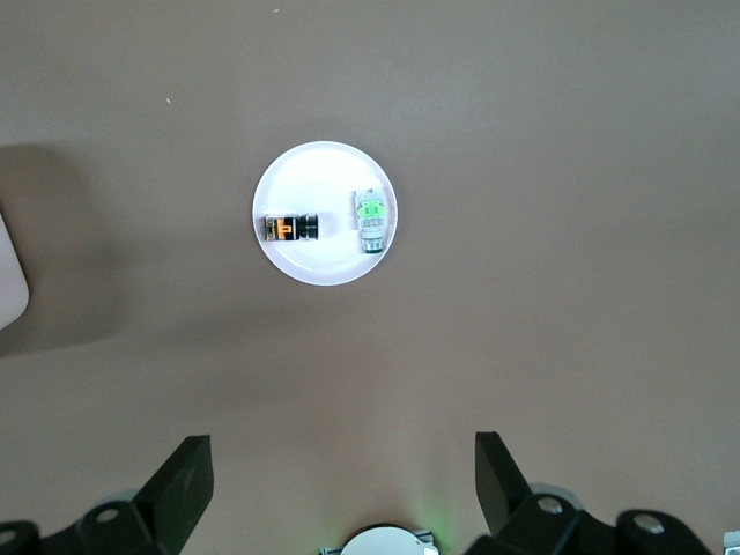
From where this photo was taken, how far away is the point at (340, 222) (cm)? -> Depth: 58.8 centimetres.
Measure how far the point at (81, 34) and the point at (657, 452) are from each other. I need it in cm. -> It's about 102.2 centimetres.
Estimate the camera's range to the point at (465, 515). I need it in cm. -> Depth: 73.6 centimetres.
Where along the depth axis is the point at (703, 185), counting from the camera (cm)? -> Roughly 63.4 centimetres.
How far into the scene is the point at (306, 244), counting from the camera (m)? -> 0.590 metres, roughly.
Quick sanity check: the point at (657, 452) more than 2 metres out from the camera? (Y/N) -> N
